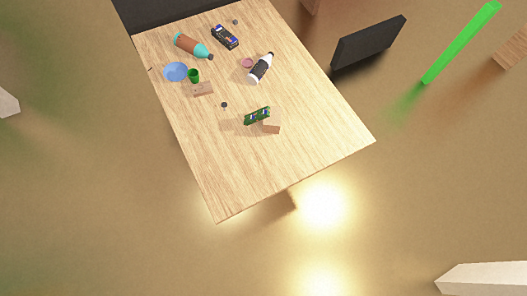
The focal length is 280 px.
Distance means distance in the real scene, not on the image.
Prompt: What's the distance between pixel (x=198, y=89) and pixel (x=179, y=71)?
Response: 15 cm

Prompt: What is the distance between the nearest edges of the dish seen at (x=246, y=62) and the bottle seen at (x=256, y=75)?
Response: 2 cm

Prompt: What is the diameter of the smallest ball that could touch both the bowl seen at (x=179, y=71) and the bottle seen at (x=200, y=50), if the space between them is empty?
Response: 6 cm

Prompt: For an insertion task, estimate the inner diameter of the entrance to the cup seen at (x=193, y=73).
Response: 5 cm

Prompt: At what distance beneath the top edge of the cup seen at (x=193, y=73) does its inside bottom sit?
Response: 5 cm

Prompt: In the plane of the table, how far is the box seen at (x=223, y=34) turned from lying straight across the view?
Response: 46°

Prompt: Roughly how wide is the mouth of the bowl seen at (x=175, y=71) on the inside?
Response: 11 cm

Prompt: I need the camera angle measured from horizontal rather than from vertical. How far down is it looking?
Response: 65°

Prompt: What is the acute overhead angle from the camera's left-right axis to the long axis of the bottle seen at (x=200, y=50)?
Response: 33°

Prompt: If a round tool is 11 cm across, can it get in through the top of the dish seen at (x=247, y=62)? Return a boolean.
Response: False

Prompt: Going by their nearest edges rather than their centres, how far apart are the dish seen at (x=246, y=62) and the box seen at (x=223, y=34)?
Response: 9 cm

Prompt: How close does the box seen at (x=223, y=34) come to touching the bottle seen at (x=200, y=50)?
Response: 9 cm

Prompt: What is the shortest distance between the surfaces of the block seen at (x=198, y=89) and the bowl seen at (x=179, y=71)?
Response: 4 cm

